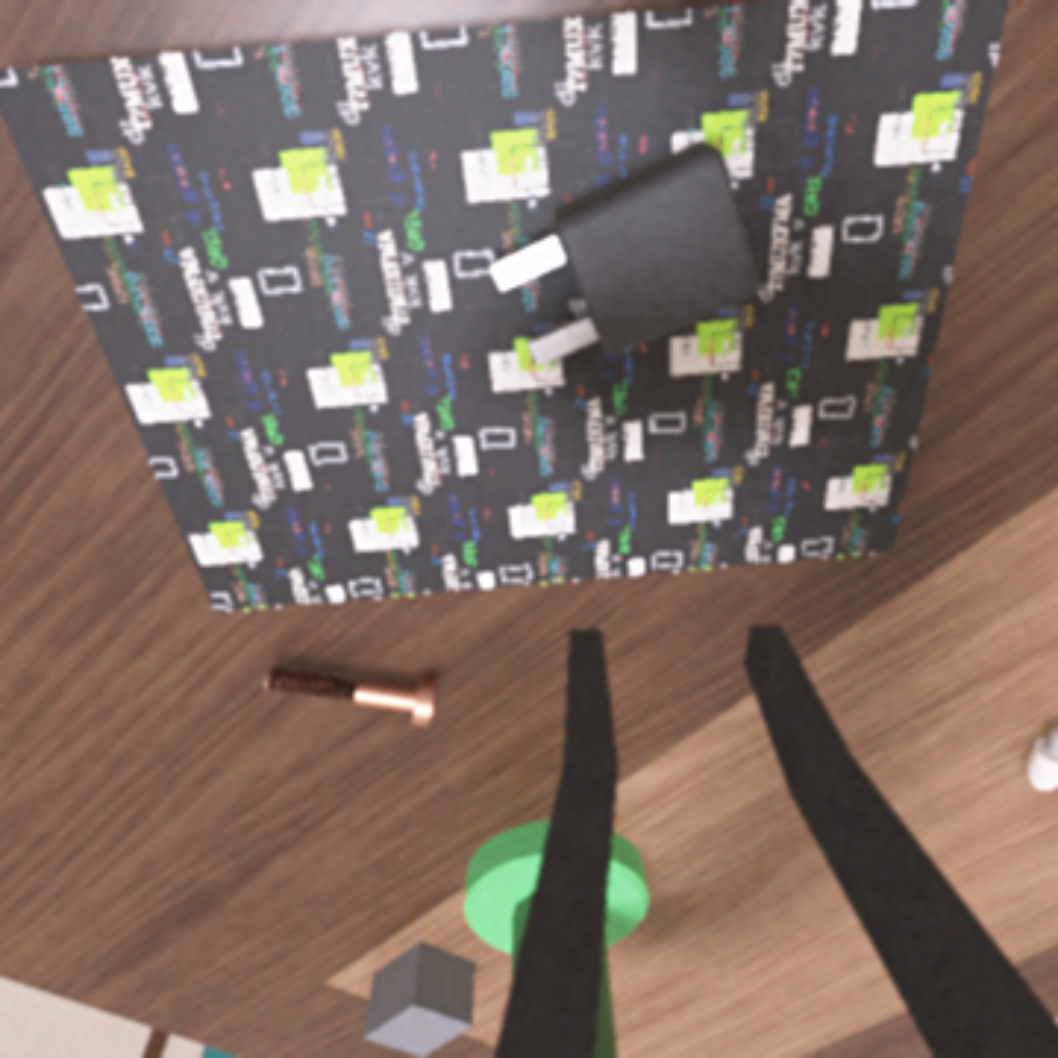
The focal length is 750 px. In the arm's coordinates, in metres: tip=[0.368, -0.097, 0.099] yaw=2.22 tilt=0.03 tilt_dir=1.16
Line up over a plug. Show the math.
Plug: at (645, 254)
Where the gripper would land: (606, 380)
Gap right in the image ≈ 0.006 m
Gap up in the image ≈ 0.041 m
Image right, in the arm's axes = (cos(yaw), sin(yaw)) = (cos(2.22), sin(2.22)) = (-0.605, 0.797)
Image up, in the arm's axes = (-sin(yaw), cos(yaw)) = (-0.797, -0.605)
Move = gap right × image right + gap up × image up = 0.006 × (-0.605, 0.797) + 0.041 × (-0.797, -0.605) = (-0.036, -0.020) m
Target = tip + move = (0.368, -0.097) + (-0.036, -0.020) = (0.332, -0.117) m
Distance to move = √((-0.036)² + (-0.020)²) = 0.041 m
Lined up to begin with (within 0.02 m)? 0.041 ≥ 0.02, so no
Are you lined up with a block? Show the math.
Block: at (421, 1000)
Where the gripper would land: (606, 380)
Gap right in the image ≈ -0.081 m
Gap up in the image ≈ -0.332 m
Image right, in the arm's axes = (cos(yaw), sin(yaw)) = (cos(2.22), sin(2.22)) = (-0.605, 0.797)
Image up, in the arm's axes = (-sin(yaw), cos(yaw)) = (-0.797, -0.605)
Move = gap right × image right + gap up × image up = -0.081 × (-0.605, 0.797) + (-0.332) × (-0.797, -0.605) = (0.314, 0.136) m
Target = tip + move = (0.368, -0.097) + (0.314, 0.136) = (0.682, 0.039) m
Distance to move = √(0.314² + 0.136²) = 0.342 m
Lined up (within 0.02 m)? 0.342 ≥ 0.02, so no
